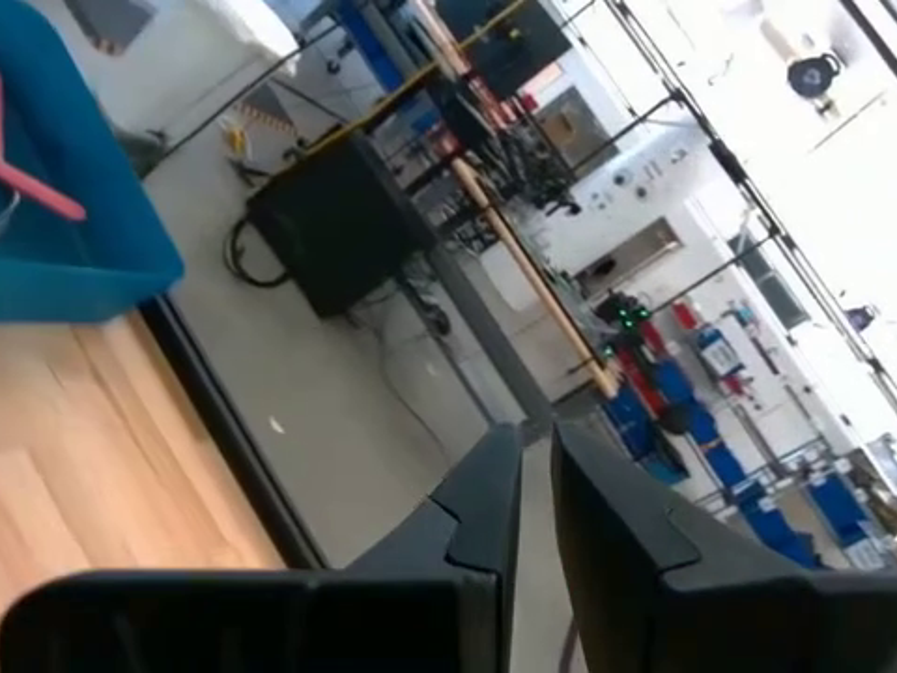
1. What's the horizontal offset of the blue bin near (66, 272) from the tool tip in this view in centimeters?
left 25.2
